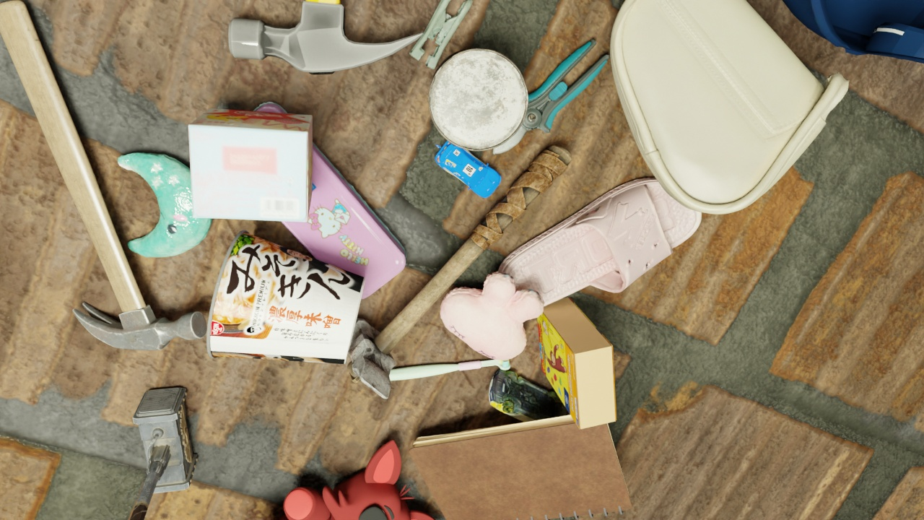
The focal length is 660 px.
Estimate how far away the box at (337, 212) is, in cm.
66.0
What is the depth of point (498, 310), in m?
0.688
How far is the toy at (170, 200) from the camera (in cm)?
63.5
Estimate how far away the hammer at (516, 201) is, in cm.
68.1
